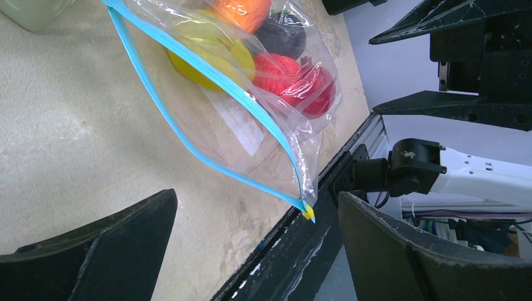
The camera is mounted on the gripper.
Operator: Find the left/right offset of the bag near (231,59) relative to the tips of the gripper. (Unit: inches) Return JSON. Use signs: + is right.
Robot: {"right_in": -0.9}
Operator: would 2.7 inches of forward travel leave the gripper short of the bag
Return JSON.
Robot: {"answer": true}
